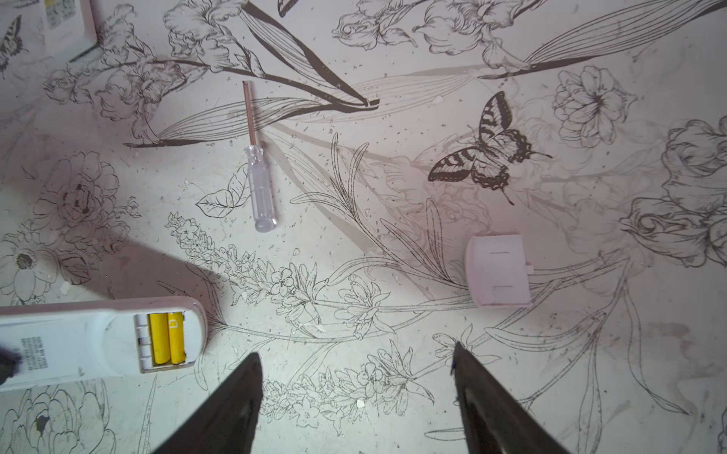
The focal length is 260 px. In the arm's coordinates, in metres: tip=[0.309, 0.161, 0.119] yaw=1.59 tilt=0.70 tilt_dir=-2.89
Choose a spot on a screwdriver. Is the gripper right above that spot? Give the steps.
Screwdriver: pixel (261, 191)
Where the gripper would land: (381, 321)
Error right in the image ~ -0.103 m
Error up in the image ~ 0.103 m
Image right, in the arm's axes = (cos(yaw), sin(yaw)) = (cos(1.59), sin(1.59)) = (-0.019, 1.000)
Image up, in the arm's axes = (-sin(yaw), cos(yaw)) = (-1.000, -0.019)
Move = error right * image right + error up * image up = -0.103 * (-0.019, 1.000) + 0.103 * (-1.000, -0.019) = (-0.101, -0.105) m
Goal = tip + move = (0.309, 0.161) + (-0.101, -0.105) = (0.208, 0.056) m
Distance to move = sqrt((-0.101)**2 + (-0.105)**2) = 0.146 m
Lined up (within 0.02 m)? 0.146 >= 0.02, so no
